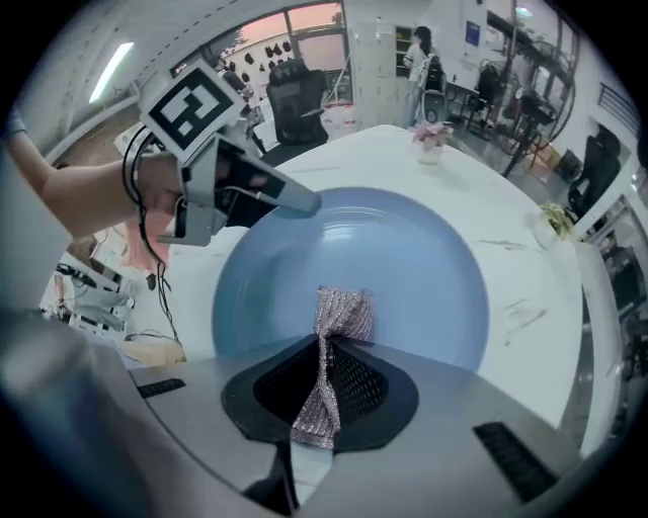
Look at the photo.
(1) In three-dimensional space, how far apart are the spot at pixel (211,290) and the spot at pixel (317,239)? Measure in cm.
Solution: 15.5 cm
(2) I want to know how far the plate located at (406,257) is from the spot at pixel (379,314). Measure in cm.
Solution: 7.0 cm
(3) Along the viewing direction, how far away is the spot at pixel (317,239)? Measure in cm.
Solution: 18.4 cm
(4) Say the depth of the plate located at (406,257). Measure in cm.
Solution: 15.8 cm
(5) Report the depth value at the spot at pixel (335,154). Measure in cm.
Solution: 30.0 cm
